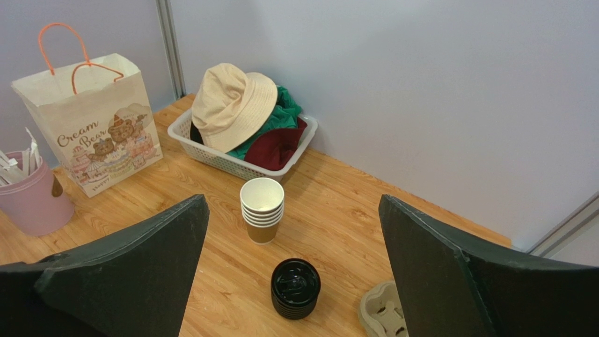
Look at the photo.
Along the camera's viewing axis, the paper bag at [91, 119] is 63.7 cm out.
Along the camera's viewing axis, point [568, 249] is 65.3 cm out.
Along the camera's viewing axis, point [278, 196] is 61.0 cm out.
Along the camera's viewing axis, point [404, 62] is 65.5 cm out.
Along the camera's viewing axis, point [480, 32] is 55.4 cm out.
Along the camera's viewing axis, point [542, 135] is 59.6 cm out.
